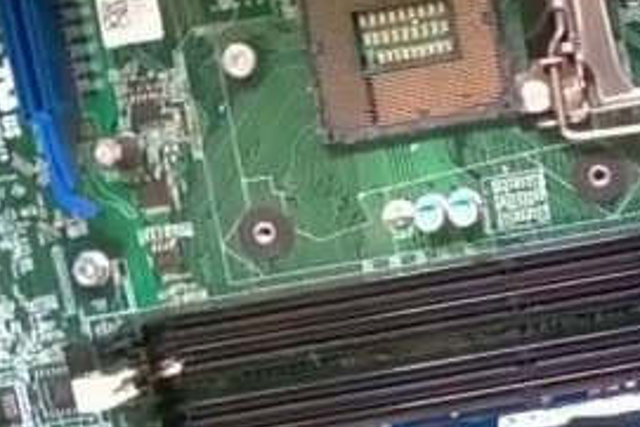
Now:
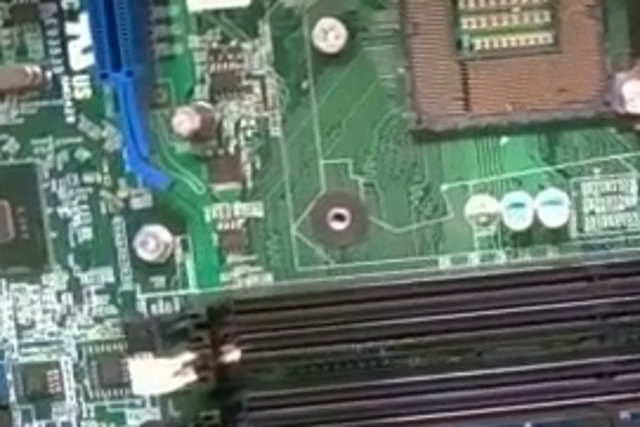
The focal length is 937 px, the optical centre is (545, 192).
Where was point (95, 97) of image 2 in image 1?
[25, 136]
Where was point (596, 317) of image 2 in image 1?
[514, 307]
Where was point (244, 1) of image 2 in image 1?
[157, 33]
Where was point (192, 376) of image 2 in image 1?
[133, 391]
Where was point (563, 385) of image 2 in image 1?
[486, 374]
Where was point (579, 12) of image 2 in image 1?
[475, 20]
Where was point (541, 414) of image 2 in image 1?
[467, 403]
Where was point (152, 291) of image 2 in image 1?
[95, 314]
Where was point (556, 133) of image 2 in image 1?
[462, 136]
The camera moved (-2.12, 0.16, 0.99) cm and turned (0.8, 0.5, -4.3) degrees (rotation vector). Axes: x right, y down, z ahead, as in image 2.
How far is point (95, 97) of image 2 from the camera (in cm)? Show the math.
In image 1: (25, 136)
Lens distortion: small
Corrected for the turn = (25, 136) rotated by (-0.8, -0.5, 4.3) degrees = (20, 110)
Shift in x = 20 - 95 = -75 px
Pixels from centre = 20 - 545 = -525 px
Depth = (focal length * move right - pixels from centre * move ahead) / shift = (937 * (-2.12) - (-525) * 0.99) / (-75) = (-1986.44 - (-519.75)) / (-75) = -1466.69 / (-75) = 19.6 cm
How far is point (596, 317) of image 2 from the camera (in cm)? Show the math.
In image 1: (514, 307)
Lens distortion: small
Corrected for the turn = (514, 307) rotated by (-0.8, -0.5, 4.3) degrees = (497, 317)
Shift in x = 497 - 596 = -99 px
Pixels from centre = 497 - 545 = -48 px
Depth = (focal length * move right - pixels from centre * move ahead) / shift = (937 * (-2.12) - (-48) * 0.99) / (-99) = (-1986.44 - (-47.52)) / (-99) = -1938.92 / (-99) = 19.6 cm
